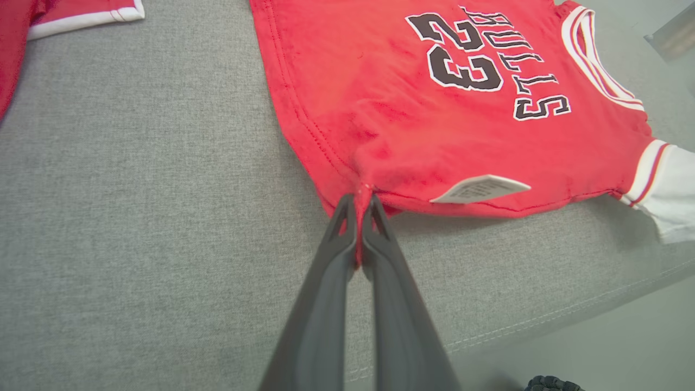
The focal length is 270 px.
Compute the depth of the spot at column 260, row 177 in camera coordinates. ~173 millimetres
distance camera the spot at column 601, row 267 ~232 millimetres
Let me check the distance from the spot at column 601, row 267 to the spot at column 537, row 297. ~83 millimetres
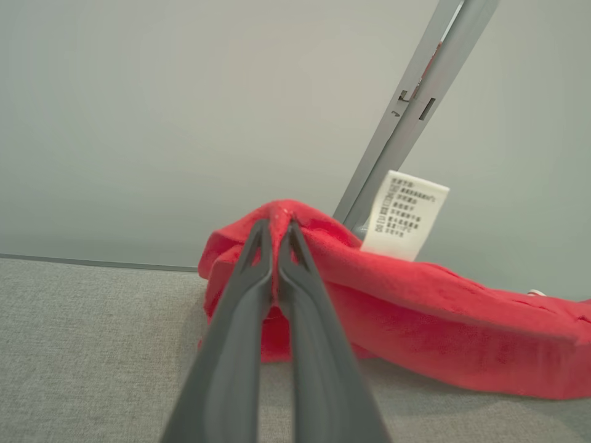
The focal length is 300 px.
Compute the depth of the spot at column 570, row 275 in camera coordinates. ~803 millimetres
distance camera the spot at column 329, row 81 ~409 millimetres
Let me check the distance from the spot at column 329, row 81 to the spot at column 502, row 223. ~482 millimetres
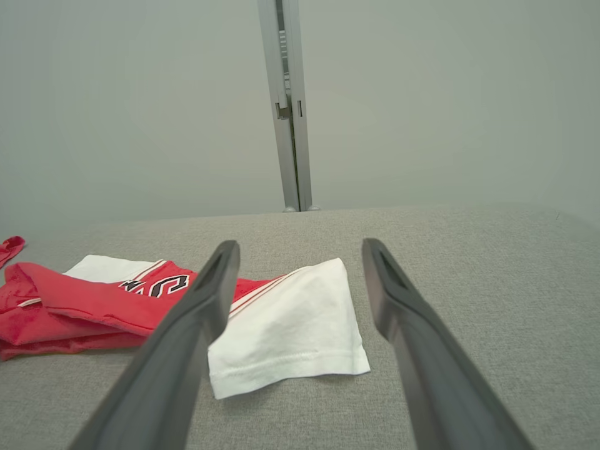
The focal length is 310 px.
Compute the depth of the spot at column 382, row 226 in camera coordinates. ~436 millimetres
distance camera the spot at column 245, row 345 ~224 millimetres
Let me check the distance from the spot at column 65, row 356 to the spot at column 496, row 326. ~388 millimetres
